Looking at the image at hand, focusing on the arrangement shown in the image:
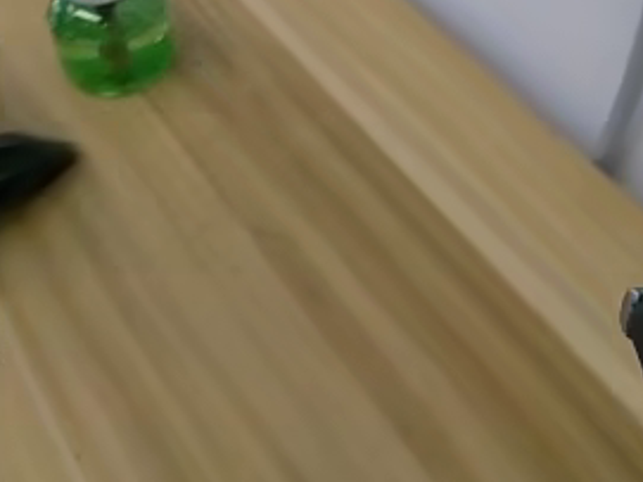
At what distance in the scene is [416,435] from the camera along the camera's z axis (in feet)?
0.817

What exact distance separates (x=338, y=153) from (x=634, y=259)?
9.6 cm

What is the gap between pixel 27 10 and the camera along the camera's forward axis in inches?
13.99

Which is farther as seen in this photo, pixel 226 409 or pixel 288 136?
pixel 288 136

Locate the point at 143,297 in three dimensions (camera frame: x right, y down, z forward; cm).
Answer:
(-5.3, 1.7, 27.2)

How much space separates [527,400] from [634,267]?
56 mm

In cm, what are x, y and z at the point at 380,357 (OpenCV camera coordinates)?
(1.6, 3.2, 26.2)

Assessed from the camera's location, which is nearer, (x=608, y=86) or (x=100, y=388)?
(x=100, y=388)

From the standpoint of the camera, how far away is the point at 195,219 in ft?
0.948

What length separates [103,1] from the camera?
306mm

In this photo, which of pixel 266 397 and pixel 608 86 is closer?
pixel 266 397

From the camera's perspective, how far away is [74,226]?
289 mm

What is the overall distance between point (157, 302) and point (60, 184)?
61mm

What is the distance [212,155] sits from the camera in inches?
12.01

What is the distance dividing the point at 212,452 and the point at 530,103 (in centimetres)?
18.3

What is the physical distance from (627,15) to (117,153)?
16.6 cm

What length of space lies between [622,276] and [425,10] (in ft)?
0.505

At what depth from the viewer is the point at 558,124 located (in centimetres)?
34.1

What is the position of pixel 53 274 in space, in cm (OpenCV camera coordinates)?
(-8.2, 1.0, 27.7)

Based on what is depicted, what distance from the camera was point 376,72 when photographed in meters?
0.328

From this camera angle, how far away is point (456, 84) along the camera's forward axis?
323mm
